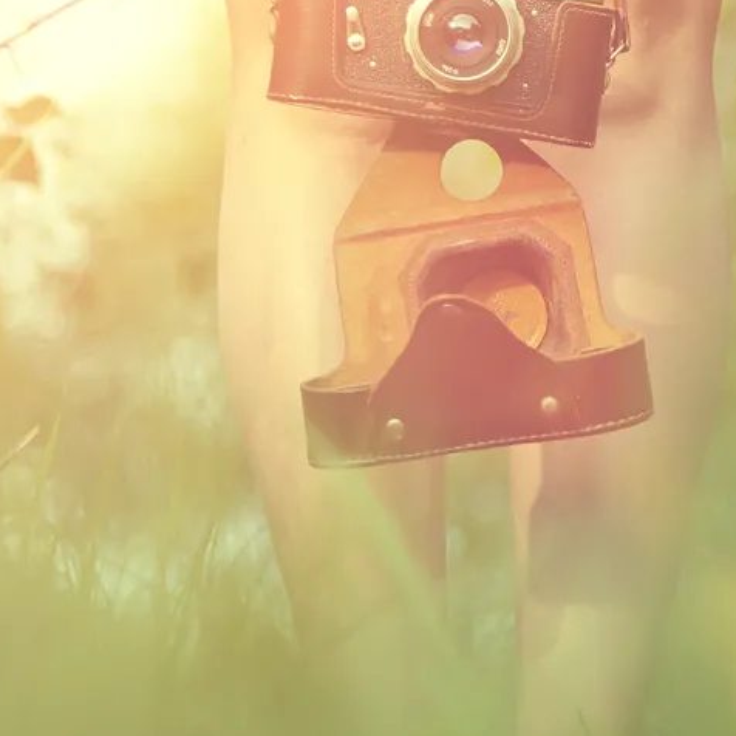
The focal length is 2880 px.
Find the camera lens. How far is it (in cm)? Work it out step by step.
Location: (463, 36)
Opposite edges: (408, 27), (521, 45)
Size in the image = sqrt((521 - 408)^2 + (45 - 27)^2) = 114 px
True size: about 4.8 cm
Distance = focal length * true size / size in the image = 2880 * 4.8 / 114 = 121.3 cm
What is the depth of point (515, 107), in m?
1.21
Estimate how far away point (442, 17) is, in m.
1.21
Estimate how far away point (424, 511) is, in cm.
122.3
